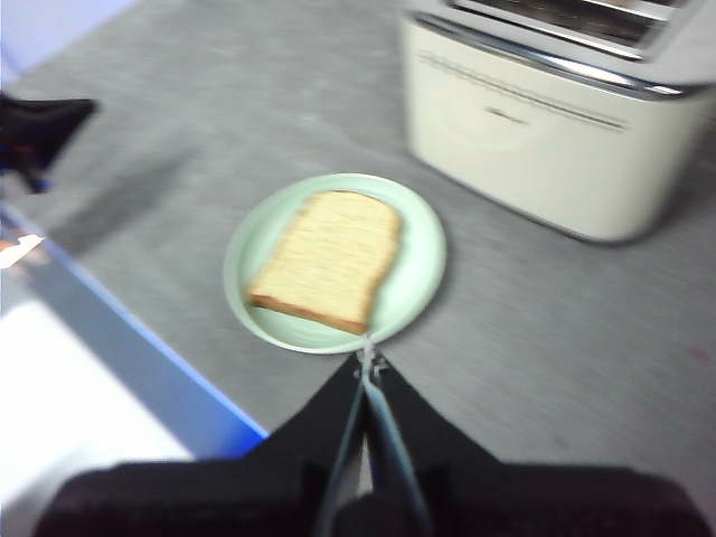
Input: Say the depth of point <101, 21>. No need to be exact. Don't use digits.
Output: seventy-nine centimetres
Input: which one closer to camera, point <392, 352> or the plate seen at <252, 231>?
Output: point <392, 352>
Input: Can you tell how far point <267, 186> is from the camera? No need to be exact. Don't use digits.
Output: fifty-five centimetres
